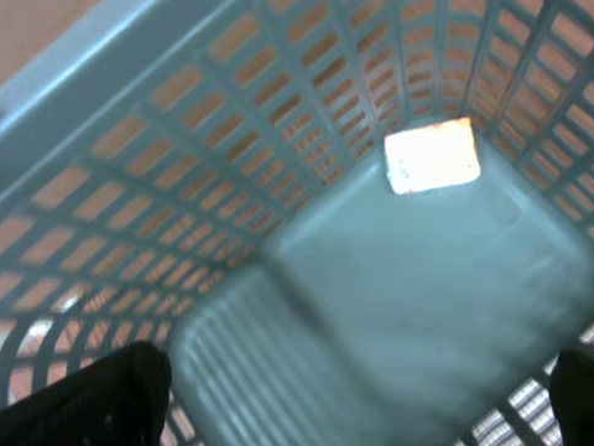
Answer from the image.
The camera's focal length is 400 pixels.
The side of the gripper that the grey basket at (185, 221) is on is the left.
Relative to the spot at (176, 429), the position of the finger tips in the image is higher.
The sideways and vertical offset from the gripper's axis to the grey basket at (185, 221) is 113 millimeters to the left and 42 millimeters down.
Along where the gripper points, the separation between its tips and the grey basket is 166 millimeters.
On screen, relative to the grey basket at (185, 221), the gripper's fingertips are lower.
